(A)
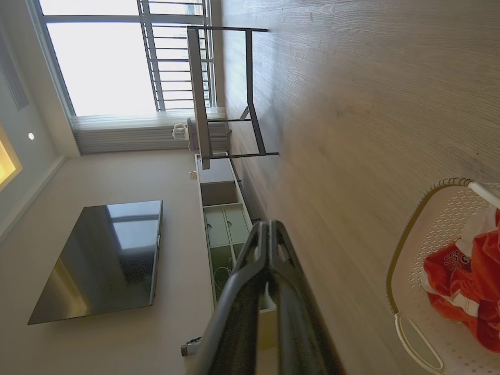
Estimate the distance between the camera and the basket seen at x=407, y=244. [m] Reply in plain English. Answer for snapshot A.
I'd estimate 0.41 m.
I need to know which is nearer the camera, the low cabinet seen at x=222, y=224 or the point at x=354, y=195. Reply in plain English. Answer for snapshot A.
Going with the point at x=354, y=195.
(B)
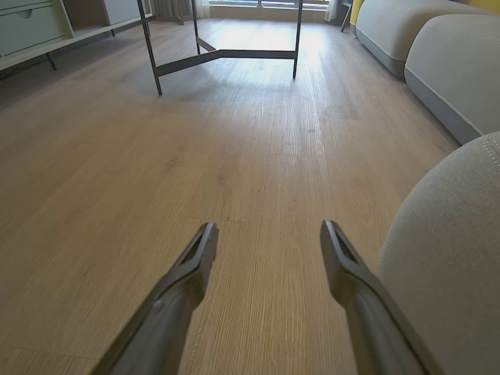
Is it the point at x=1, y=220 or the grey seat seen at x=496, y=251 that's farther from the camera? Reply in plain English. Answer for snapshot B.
My answer is the point at x=1, y=220.
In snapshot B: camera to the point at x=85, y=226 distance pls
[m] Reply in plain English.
About 0.61 m from the camera.
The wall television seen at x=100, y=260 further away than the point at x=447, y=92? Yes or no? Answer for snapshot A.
yes
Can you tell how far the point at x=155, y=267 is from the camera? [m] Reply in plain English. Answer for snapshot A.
The depth is 1.89 m.
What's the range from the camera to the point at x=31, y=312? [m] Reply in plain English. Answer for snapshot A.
It's roughly 1.67 m from the lens.
